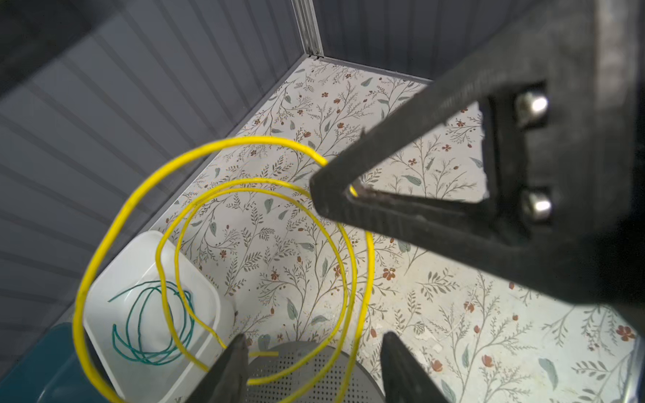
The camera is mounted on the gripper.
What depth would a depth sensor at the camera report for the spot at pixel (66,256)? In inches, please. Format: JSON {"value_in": 17.7}
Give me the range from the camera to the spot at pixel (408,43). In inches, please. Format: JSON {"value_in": 22.1}
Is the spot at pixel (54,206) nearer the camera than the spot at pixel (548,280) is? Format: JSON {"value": false}
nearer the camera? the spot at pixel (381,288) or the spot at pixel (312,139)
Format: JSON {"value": "spot at pixel (381,288)"}
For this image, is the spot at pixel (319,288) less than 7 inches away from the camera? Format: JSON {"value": false}
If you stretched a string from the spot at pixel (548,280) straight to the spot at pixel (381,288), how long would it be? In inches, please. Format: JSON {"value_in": 12.3}
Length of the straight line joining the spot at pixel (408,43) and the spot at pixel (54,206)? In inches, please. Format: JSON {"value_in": 29.7}
